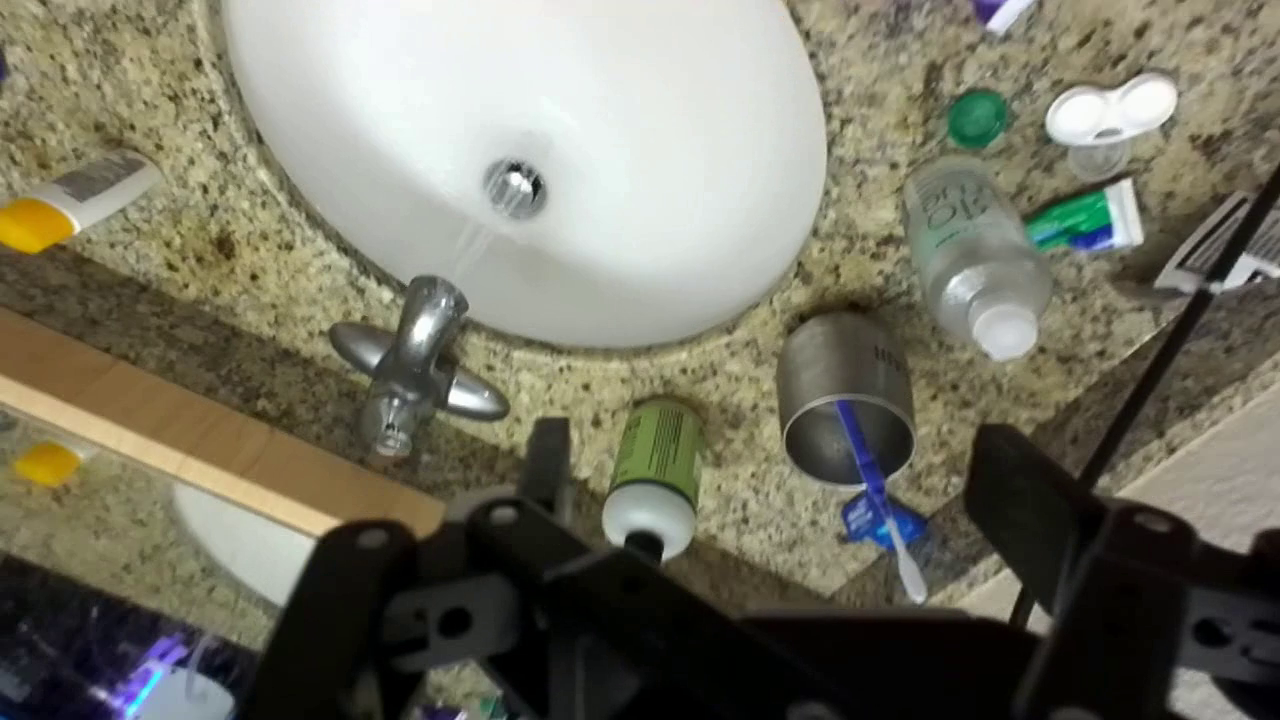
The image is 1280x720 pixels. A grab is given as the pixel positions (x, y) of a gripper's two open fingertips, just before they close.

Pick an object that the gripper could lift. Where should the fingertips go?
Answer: [[604, 482], [704, 516]]

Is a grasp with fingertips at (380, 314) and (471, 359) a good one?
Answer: Yes

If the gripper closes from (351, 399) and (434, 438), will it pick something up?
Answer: Yes

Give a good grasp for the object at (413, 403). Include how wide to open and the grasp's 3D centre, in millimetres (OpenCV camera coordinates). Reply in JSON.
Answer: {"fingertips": [[377, 324], [468, 365]], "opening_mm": 71, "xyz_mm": [-159, -13, 540]}

